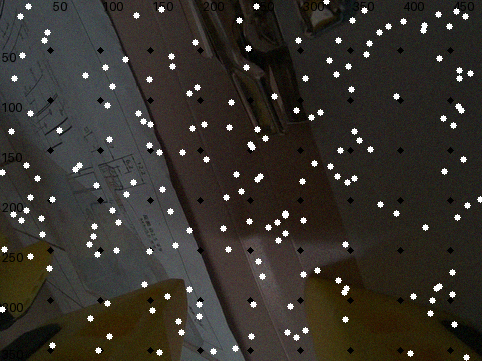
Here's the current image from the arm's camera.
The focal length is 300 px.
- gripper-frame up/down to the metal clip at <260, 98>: Up 0.060 m.
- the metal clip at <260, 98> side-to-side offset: Right 0.002 m.
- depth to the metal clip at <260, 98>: 0.065 m.
